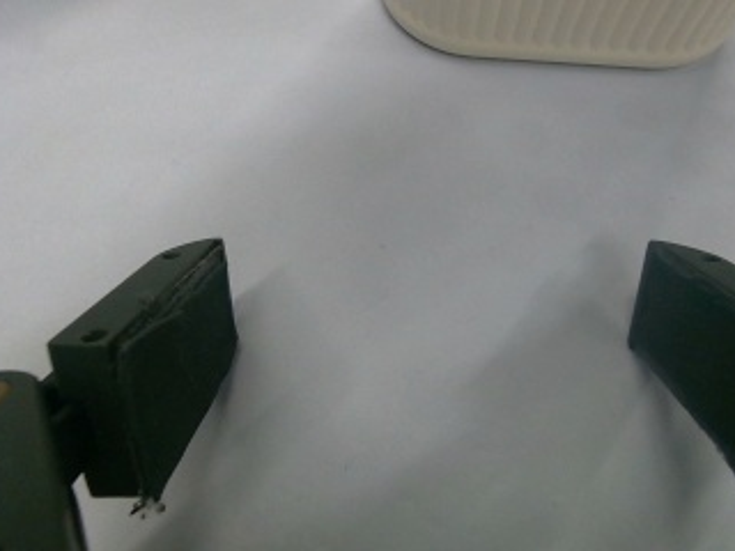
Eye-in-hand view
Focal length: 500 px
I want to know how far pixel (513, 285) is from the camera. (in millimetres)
103 mm
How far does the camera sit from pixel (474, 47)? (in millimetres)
128 mm
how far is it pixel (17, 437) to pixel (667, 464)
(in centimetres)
9.9 cm
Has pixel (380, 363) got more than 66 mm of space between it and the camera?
yes
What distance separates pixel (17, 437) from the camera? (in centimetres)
5.2 cm
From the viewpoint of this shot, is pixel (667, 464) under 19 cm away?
yes
